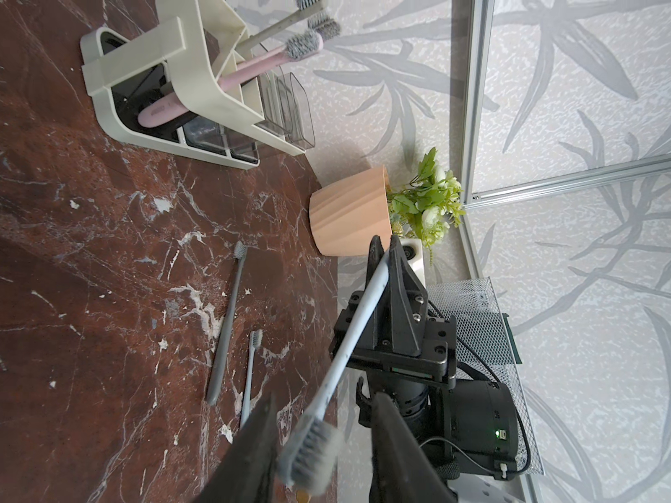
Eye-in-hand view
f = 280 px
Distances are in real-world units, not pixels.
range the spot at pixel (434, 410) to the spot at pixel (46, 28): 17.0 inches.
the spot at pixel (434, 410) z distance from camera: 10.8 inches.
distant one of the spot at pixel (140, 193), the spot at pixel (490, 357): The spot at pixel (490, 357).
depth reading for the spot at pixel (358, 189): 24.1 inches.
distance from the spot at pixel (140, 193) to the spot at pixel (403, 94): 21.7 inches.
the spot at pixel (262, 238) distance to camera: 17.6 inches.
